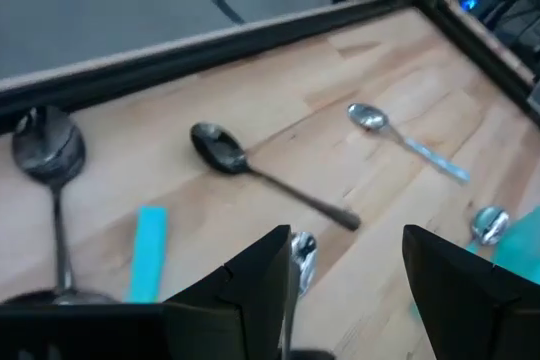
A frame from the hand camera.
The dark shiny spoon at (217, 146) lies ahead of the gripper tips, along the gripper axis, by 164 mm.
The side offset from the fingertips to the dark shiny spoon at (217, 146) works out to 93 mm left.
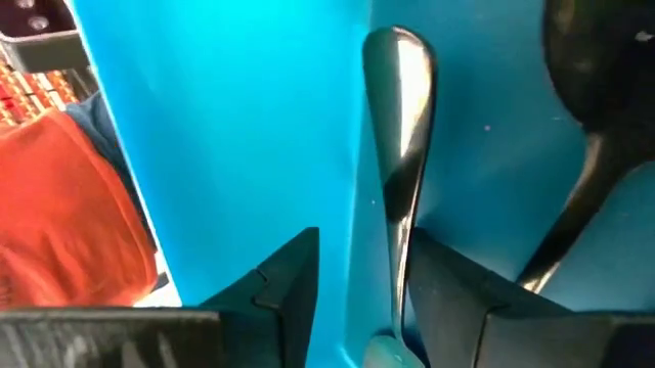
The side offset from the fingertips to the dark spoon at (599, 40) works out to 39 mm right.
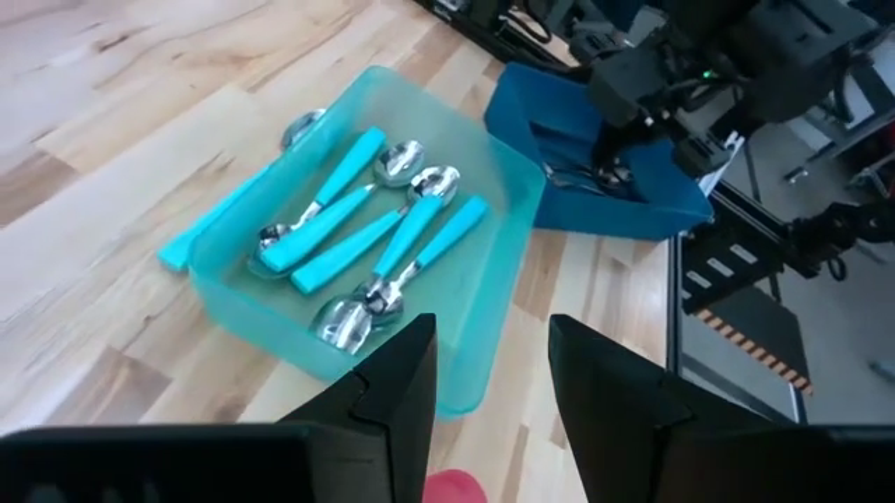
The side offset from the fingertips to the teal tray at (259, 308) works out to 117 mm left.
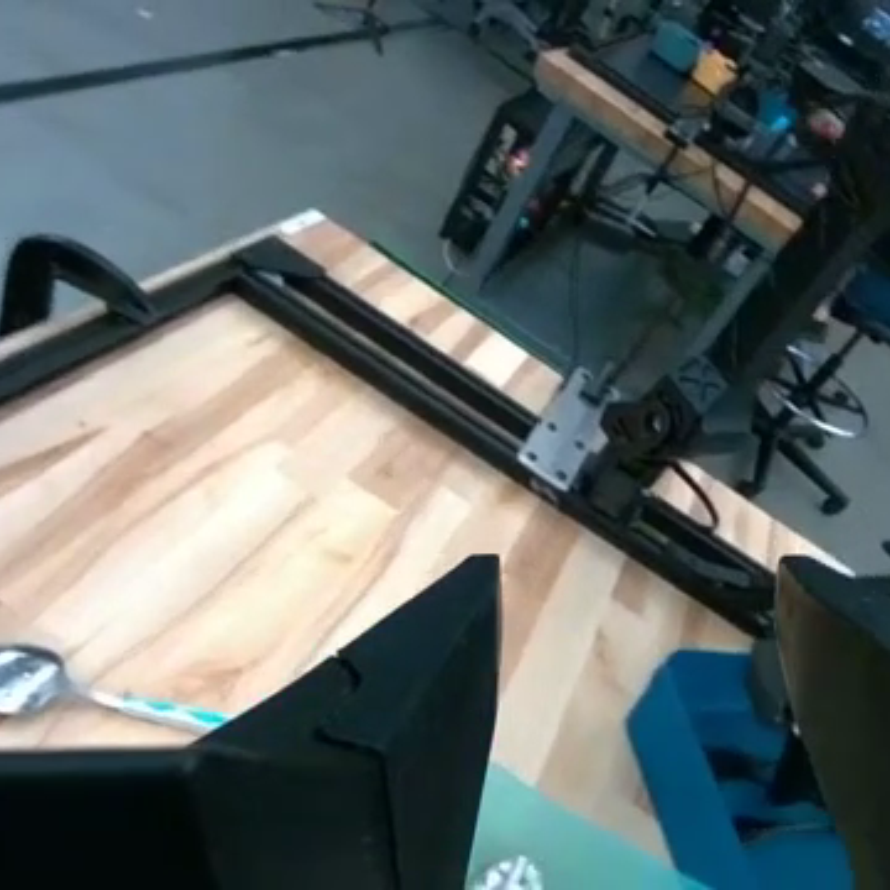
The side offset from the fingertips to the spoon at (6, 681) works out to 281 mm left.
